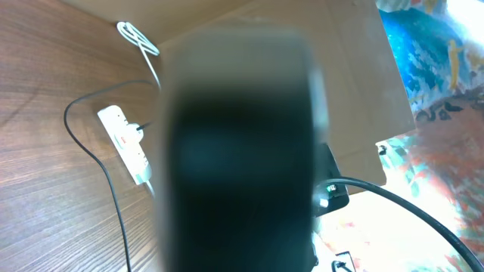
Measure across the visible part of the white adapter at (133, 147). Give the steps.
Actual size ≈ 19.9 cm
Opposite edges: (110, 105), (150, 177)
Size in pixels = √((150 - 110)² + (177 - 105)²) = 82 px
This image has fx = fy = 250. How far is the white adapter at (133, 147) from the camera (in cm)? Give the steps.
Depth = focal length · actual size / size in pixels = 250 · 19.9 / 82 = 60.7 cm
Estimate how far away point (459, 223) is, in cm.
216.7
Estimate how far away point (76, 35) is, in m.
0.575
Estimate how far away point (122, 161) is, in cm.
59.1
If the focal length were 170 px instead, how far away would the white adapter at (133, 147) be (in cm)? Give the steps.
Depth = focal length · actual size / size in pixels = 170 · 19.9 / 82 = 41.3 cm
